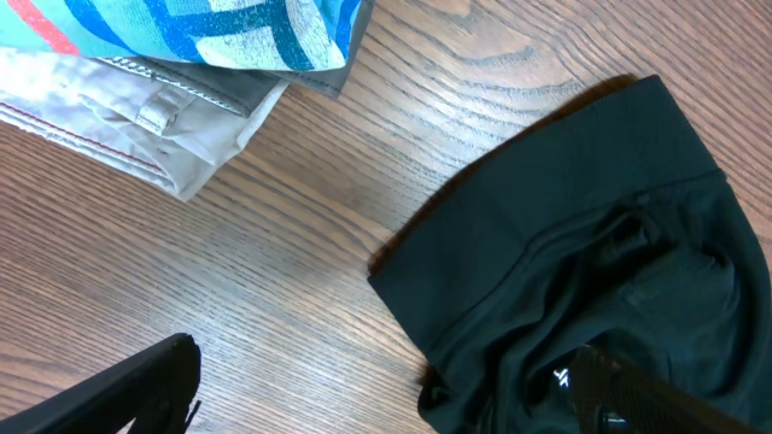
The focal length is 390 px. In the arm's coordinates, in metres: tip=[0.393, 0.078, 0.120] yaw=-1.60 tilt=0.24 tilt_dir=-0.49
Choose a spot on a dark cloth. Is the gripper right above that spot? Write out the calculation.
Dark cloth: at (585, 246)
Going straight down, the gripper lands at: (360, 224)
Offset right in the image ≈ 0.124 m
Offset up in the image ≈ -0.010 m
Image right, in the arm's axes = (cos(yaw), sin(yaw)) = (cos(-1.60), sin(-1.60)) = (-0.029, -1.000)
Image up, in the arm's axes = (-sin(yaw), cos(yaw)) = (1.000, -0.029)
Move = offset right * image right + offset up * image up = 0.124 * (-0.029, -1.000) + (-0.010) * (1.000, -0.029) = (-0.014, -0.124) m
Goal = tip + move = (0.393, 0.078) + (-0.014, -0.124) = (0.379, -0.046) m
Length of the move = sqrt((-0.014)^2 + (-0.124)^2) = 0.125 m
Lined up (within 0.02 m)? 0.125 >= 0.02, so no
